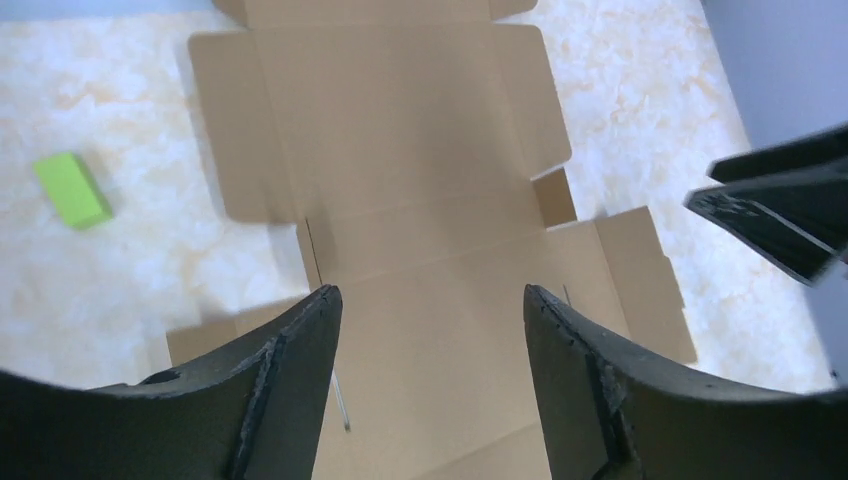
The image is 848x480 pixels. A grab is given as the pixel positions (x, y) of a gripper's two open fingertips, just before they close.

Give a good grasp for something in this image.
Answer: [[41, 207], [114, 180]]

